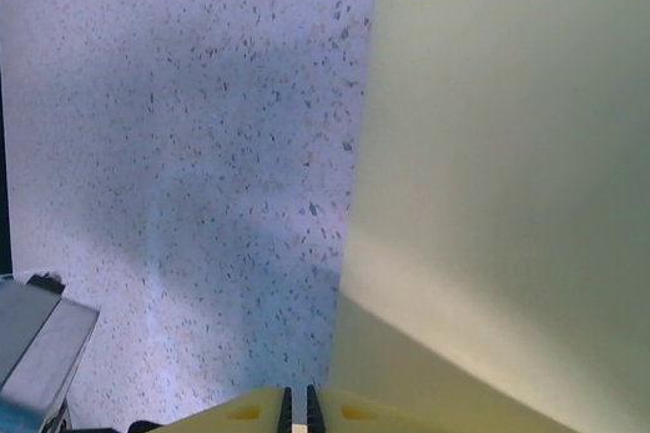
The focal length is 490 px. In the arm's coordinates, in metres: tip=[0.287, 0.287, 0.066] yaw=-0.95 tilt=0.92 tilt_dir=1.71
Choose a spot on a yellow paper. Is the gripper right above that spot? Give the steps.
Yellow paper: at (513, 308)
Going straight down, the gripper lands at: (464, 345)
Error right in the picture ≈ 0.013 m
Error up in the picture ≈ 0.012 m
Picture right, in the arm's axes = (cos(yaw), sin(yaw)) = (cos(-0.95), sin(-0.95)) = (0.582, -0.813)
Picture up, in the arm's axes = (-sin(yaw), cos(yaw)) = (0.813, 0.582)
Move = error right × picture right + error up × picture up = 0.013 × (0.582, -0.813) + 0.012 × (0.813, 0.582) = (0.017, -0.004) m
Goal = tip + move = (0.287, 0.287) + (0.017, -0.004) = (0.304, 0.283) m
Length of the move = √(0.017² + (-0.004)²) = 0.017 m
Lined up (within 0.02 m)? 0.017 < 0.02, so yes
